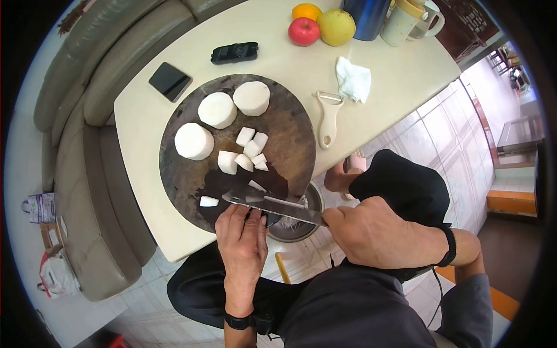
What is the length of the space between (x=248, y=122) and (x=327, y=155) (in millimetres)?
159

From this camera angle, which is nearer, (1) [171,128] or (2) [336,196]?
(1) [171,128]

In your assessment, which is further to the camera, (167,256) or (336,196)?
(336,196)

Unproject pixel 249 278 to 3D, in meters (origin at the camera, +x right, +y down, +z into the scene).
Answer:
(-0.043, 0.146, 0.245)

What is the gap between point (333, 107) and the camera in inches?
12.39

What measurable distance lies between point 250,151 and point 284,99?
11.7 cm

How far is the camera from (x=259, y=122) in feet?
0.991

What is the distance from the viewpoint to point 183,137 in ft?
0.889

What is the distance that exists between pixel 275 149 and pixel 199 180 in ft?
0.496

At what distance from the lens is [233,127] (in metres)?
0.306

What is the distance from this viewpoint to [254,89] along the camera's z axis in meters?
0.258

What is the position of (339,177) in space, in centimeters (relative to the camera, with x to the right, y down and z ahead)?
(20.5, -2.2, 56.8)

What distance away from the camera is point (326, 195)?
78.6 centimetres

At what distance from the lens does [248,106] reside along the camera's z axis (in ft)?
0.847

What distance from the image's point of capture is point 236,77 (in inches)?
11.97

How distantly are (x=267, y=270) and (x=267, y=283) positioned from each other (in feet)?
1.285

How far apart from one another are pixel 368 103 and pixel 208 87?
34.3 cm

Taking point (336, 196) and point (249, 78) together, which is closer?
point (249, 78)

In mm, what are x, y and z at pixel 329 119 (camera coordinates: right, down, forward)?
(100, -123, 315)

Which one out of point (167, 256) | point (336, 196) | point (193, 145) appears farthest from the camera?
point (336, 196)

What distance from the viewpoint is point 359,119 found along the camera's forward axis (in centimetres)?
32.3

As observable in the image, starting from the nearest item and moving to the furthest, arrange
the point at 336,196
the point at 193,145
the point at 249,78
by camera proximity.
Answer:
the point at 193,145, the point at 249,78, the point at 336,196

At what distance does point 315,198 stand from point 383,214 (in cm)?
57.2
